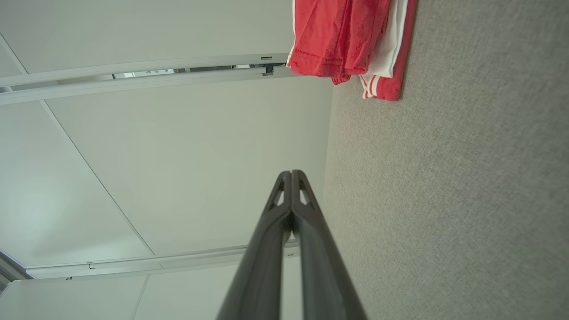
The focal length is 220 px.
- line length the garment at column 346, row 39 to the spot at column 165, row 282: 52.0 in.
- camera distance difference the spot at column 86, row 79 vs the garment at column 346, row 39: 16.3 in.
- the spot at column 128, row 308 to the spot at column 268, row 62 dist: 48.7 in.
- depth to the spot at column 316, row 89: 29.9 in.
